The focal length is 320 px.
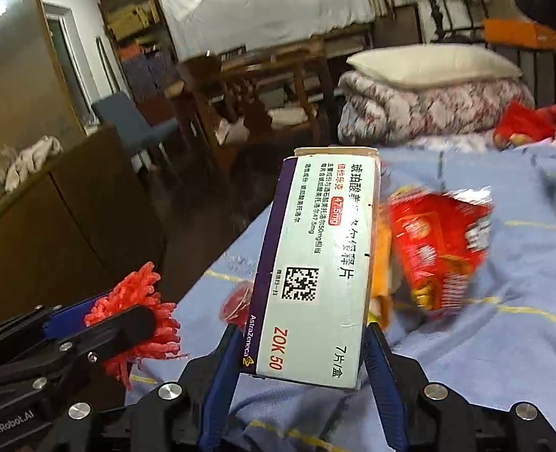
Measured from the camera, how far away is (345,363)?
0.10m

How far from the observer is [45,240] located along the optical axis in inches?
24.26

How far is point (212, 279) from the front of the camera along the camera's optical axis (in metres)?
0.37

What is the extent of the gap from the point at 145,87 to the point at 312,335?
3.46 meters

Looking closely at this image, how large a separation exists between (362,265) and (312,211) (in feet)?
0.11

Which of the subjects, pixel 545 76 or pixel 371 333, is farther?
pixel 545 76

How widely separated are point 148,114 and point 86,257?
7.975ft

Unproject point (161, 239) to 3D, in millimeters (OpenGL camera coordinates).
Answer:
(-549, -54, -1419)

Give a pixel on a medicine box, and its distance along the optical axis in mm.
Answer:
(319, 277), 121 mm

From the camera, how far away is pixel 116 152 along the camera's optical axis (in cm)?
116.0

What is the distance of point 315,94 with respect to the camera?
2.83m

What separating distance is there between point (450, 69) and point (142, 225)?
1.38m

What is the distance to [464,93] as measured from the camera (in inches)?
38.20

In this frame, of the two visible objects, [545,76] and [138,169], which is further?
[138,169]

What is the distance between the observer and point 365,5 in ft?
8.62

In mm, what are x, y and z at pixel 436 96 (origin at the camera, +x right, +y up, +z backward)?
(554, 478, -968)

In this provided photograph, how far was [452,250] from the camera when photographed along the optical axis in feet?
0.68

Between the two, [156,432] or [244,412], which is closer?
[156,432]
